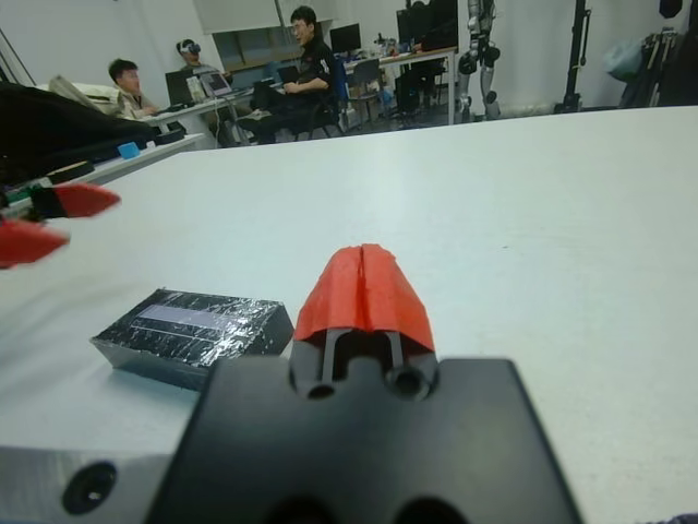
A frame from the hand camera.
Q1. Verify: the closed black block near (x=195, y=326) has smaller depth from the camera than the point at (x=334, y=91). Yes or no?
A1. yes

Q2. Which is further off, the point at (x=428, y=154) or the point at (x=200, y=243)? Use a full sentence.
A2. Out of the point at (x=428, y=154) and the point at (x=200, y=243), the one further from the camera is the point at (x=428, y=154).

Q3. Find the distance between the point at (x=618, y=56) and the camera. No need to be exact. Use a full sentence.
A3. The estimated depth of the point at (x=618, y=56) from the camera is 219 centimeters.

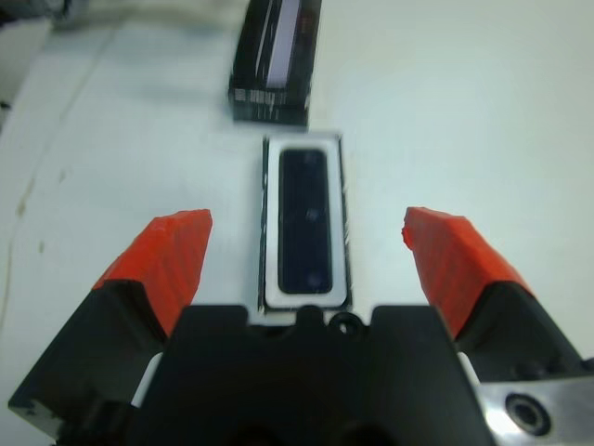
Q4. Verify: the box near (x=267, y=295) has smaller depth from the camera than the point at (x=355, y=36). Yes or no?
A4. yes

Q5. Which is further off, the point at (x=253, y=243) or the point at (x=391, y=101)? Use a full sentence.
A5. Out of the point at (x=253, y=243) and the point at (x=391, y=101), the one further from the camera is the point at (x=391, y=101).

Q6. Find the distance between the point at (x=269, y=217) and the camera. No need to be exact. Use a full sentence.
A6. The estimated depth of the point at (x=269, y=217) from the camera is 16 centimeters.

